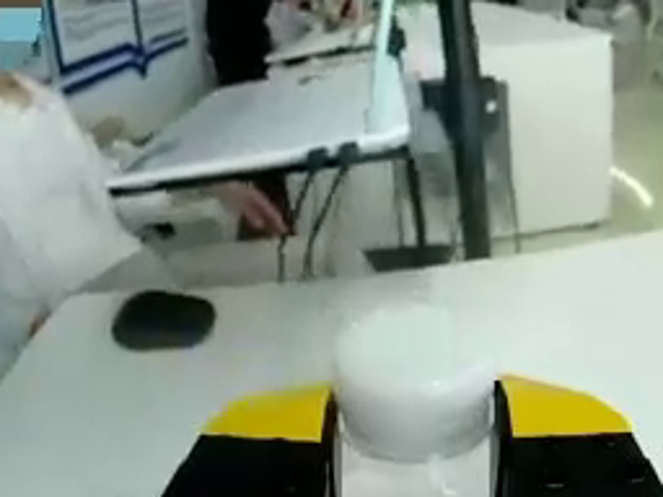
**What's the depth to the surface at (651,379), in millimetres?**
Its depth is about 326 millimetres.

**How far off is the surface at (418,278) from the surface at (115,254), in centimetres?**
Roughly 57.0 centimetres in a straight line.

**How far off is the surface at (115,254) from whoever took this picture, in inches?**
Roughly 34.2 inches.

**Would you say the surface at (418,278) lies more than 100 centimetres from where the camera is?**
no

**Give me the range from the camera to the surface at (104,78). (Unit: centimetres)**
About 298.5 centimetres.

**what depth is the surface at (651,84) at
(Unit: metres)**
3.688 metres from the camera.

